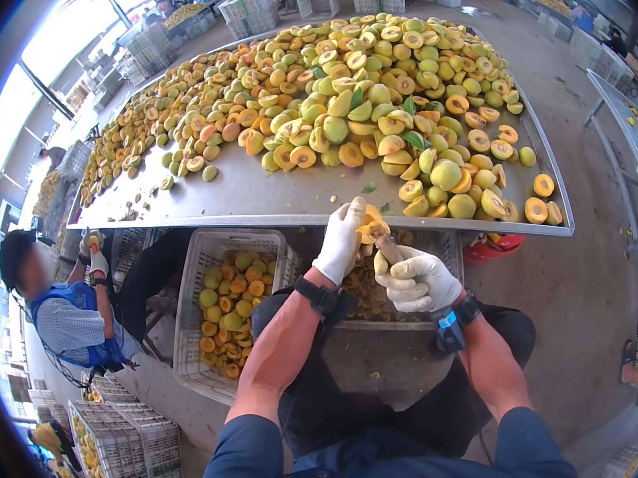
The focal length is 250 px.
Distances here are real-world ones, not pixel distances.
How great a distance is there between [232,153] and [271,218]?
303 mm

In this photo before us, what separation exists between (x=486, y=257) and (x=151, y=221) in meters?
1.071

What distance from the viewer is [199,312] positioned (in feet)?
2.501

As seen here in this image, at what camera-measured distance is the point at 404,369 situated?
71.1cm

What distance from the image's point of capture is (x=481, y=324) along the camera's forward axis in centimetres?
28.3

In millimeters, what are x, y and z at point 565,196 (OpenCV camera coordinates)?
(581, -110, 349)

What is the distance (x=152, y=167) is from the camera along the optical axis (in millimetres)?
774

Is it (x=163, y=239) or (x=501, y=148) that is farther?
(x=163, y=239)

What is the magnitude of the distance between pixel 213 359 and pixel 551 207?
3.594ft

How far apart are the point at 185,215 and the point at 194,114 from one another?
1.228ft

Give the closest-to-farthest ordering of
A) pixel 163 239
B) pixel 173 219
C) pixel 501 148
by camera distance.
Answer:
pixel 501 148, pixel 173 219, pixel 163 239

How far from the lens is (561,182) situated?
1.176 feet

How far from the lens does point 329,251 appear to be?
1.192 ft

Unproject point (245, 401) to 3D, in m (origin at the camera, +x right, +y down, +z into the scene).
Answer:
(-0.105, 0.216, 0.267)

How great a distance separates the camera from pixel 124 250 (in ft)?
3.134

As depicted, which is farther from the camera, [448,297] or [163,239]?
[163,239]

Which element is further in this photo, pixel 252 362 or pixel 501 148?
pixel 501 148

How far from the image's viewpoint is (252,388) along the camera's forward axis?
0.287 metres

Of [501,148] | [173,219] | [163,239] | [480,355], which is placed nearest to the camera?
[480,355]

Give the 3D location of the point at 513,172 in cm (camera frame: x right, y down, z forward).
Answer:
(48.7, -17.6, 45.8)

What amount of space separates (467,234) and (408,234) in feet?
0.720

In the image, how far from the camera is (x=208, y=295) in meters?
0.725

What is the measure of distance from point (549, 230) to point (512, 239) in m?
0.179
